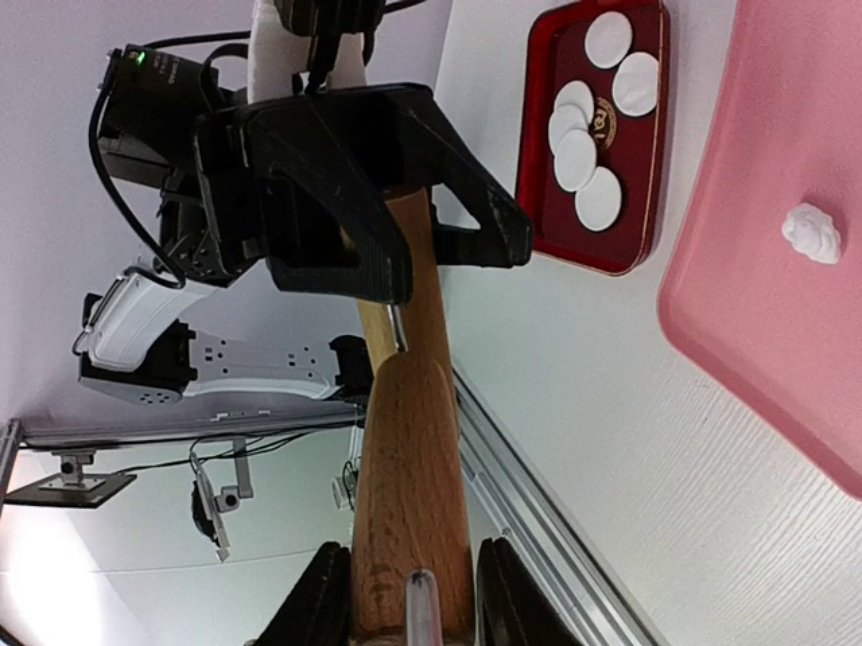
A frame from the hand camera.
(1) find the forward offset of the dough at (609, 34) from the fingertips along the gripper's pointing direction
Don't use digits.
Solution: thirty-four centimetres
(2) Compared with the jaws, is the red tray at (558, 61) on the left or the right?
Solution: right
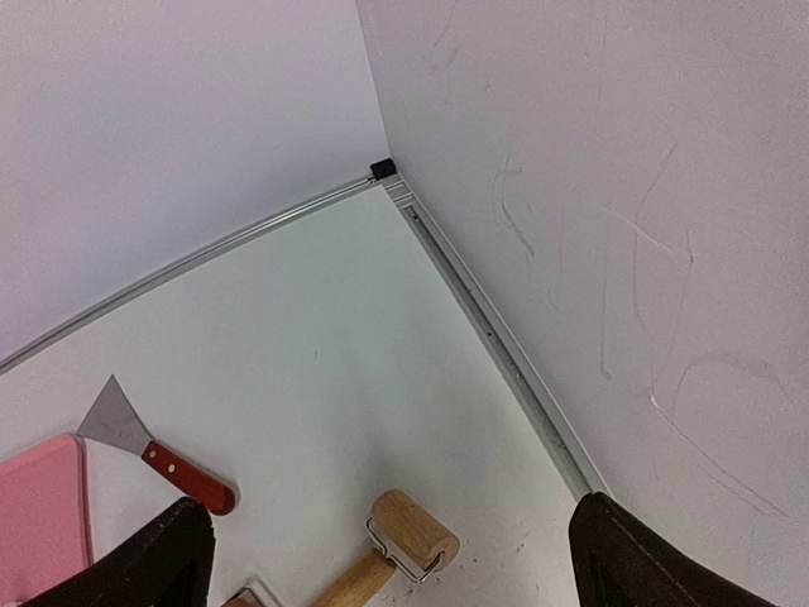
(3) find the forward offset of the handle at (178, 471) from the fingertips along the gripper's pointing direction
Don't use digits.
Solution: sixteen centimetres
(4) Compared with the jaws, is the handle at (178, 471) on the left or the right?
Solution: left
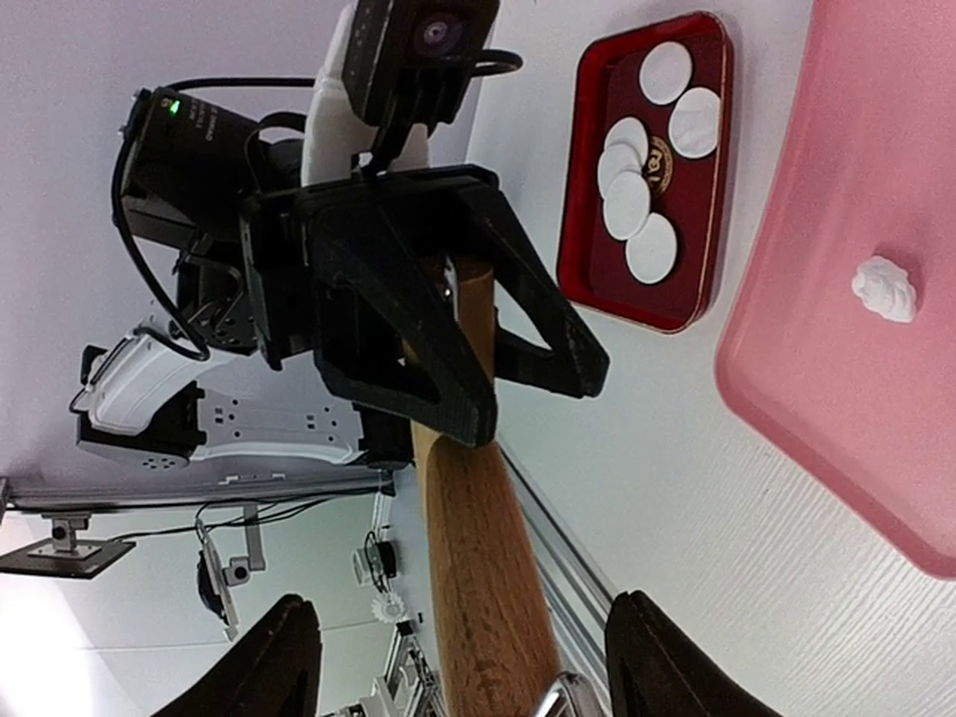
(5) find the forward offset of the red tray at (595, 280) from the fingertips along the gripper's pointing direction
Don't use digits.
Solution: thirty-six centimetres
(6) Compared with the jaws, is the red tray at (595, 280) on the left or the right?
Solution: right
